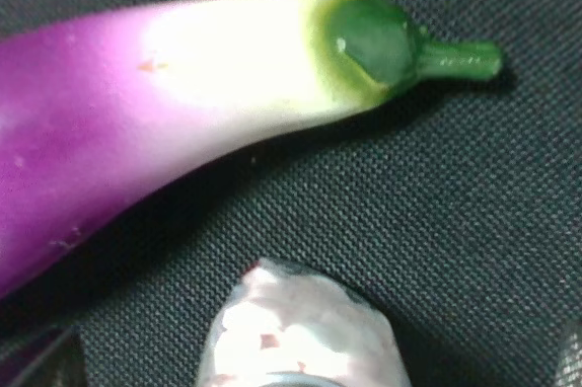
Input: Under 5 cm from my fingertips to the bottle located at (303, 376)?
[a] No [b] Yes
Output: b
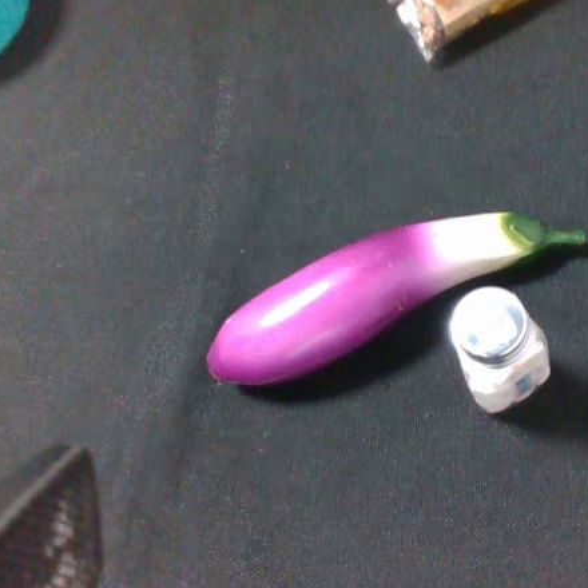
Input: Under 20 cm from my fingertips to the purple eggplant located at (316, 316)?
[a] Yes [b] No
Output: b
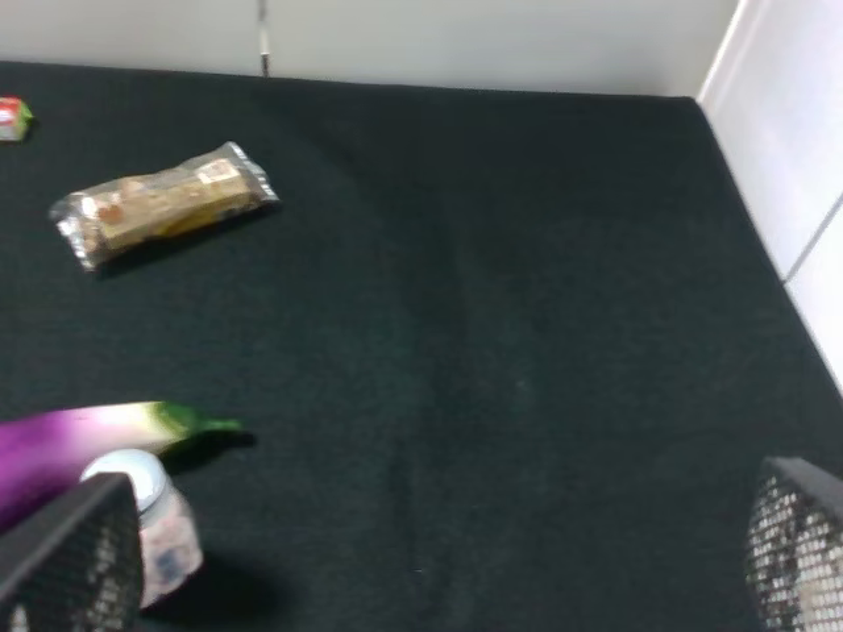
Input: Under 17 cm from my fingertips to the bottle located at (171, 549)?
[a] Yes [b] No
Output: b
